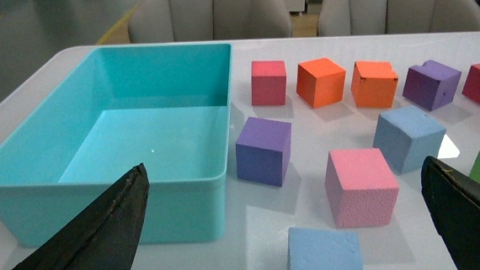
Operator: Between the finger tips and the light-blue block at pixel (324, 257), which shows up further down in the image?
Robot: the light-blue block at pixel (324, 257)
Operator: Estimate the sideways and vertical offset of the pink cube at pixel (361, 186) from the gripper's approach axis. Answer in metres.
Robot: 0.111 to the right / 0.187 down
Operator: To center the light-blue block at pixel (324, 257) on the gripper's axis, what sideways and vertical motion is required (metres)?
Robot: 0.057 to the right / 0.189 down
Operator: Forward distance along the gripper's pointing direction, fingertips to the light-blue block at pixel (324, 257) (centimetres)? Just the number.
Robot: 9.2
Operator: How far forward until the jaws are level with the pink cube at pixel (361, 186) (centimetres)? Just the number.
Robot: 16.9
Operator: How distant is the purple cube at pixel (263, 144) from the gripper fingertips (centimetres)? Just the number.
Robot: 30.3
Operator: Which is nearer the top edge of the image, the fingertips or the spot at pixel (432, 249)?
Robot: the fingertips
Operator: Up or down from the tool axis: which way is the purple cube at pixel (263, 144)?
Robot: down
